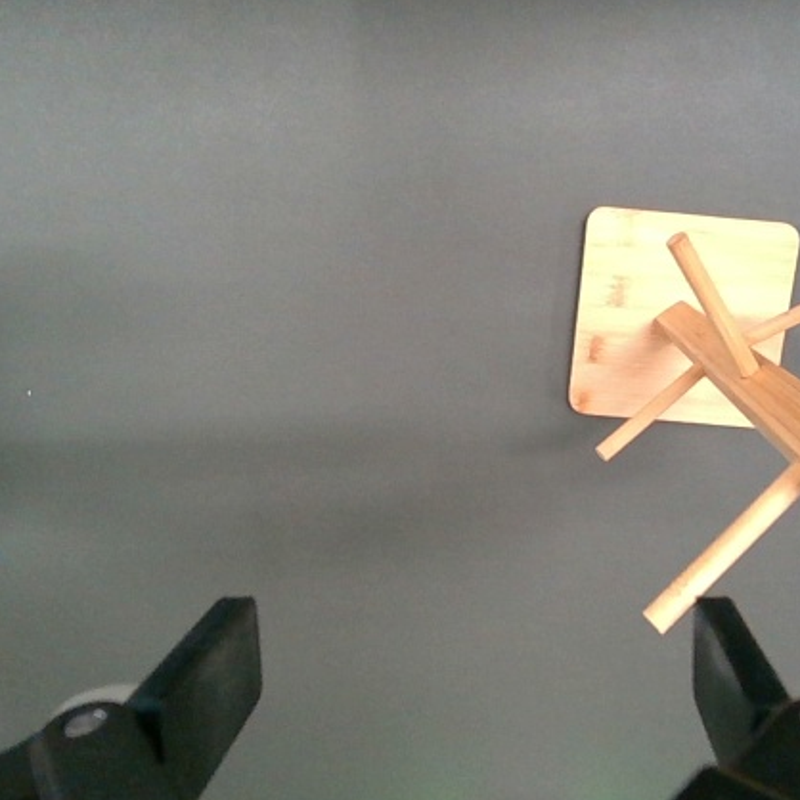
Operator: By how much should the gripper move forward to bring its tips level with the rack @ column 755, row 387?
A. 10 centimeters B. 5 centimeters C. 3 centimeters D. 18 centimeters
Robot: D
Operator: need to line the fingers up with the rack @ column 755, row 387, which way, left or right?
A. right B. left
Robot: A
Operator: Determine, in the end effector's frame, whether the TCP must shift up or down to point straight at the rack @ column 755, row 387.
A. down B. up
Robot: B
